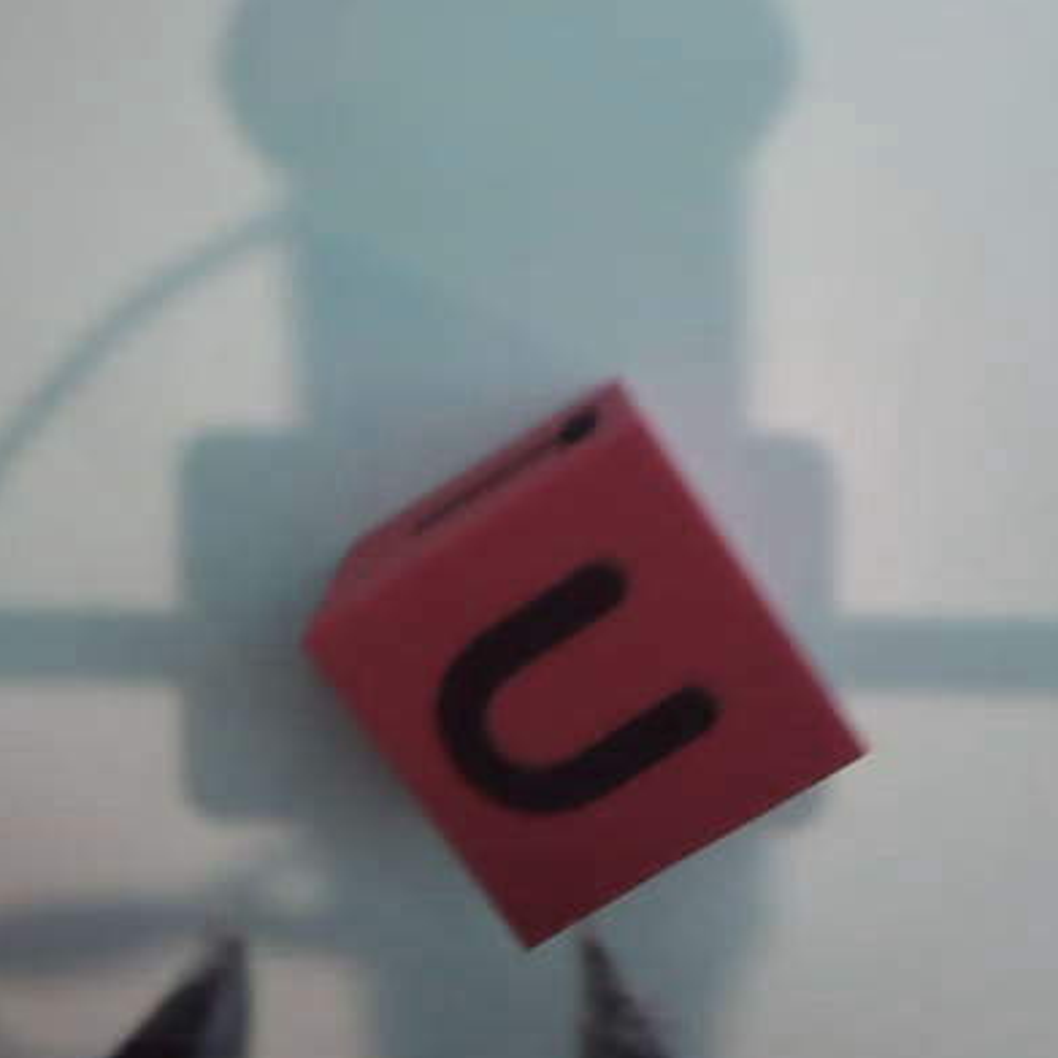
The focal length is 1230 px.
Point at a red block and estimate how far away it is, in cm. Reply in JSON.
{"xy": [547, 639], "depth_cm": 15.1}
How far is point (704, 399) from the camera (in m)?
0.198
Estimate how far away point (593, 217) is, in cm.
19.6
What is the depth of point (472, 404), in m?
0.200
